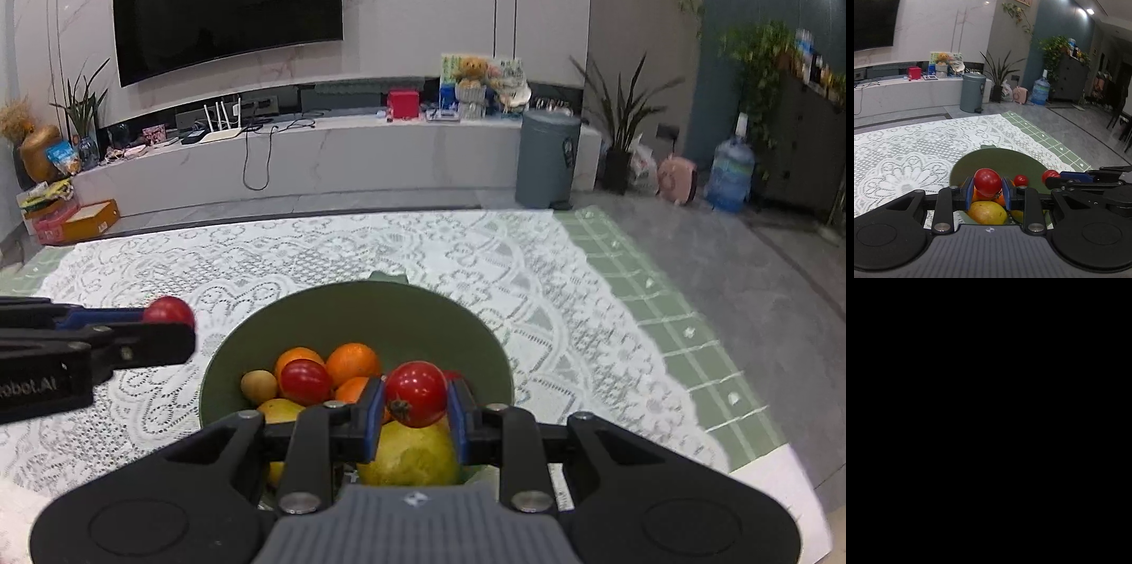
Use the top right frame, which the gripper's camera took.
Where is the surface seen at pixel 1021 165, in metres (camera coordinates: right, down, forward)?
(0.062, 0.057, 0.339)

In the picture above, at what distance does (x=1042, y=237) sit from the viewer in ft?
0.172

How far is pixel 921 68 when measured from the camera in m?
1.610

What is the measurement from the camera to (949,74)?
1.729 m

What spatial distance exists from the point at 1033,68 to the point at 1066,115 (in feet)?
3.119

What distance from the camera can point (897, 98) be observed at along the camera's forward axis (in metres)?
1.378

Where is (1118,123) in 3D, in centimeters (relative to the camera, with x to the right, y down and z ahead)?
(273.7, -36.0, 266.2)

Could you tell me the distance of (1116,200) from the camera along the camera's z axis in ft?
0.306

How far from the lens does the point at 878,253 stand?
1.34 inches

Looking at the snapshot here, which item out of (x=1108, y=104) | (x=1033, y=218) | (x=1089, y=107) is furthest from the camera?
(x=1108, y=104)

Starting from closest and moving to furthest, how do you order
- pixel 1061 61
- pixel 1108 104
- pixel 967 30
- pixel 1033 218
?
pixel 1033 218 → pixel 967 30 → pixel 1061 61 → pixel 1108 104

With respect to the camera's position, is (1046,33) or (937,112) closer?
(937,112)

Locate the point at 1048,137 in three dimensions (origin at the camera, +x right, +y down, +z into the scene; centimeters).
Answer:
(22.1, -0.5, 60.9)

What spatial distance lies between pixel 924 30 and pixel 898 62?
46.4 cm

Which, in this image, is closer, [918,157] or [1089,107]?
[918,157]

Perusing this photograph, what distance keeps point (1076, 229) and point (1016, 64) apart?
8.232ft

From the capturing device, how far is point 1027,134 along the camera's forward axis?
1.986ft

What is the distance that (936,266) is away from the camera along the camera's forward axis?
0.037 m

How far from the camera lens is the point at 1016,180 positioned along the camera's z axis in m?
0.325

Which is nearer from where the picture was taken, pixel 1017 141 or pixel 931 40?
pixel 1017 141

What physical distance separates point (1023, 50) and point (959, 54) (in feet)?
3.487

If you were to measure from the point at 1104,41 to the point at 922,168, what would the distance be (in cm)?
539.8

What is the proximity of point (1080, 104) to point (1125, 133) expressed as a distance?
1461mm
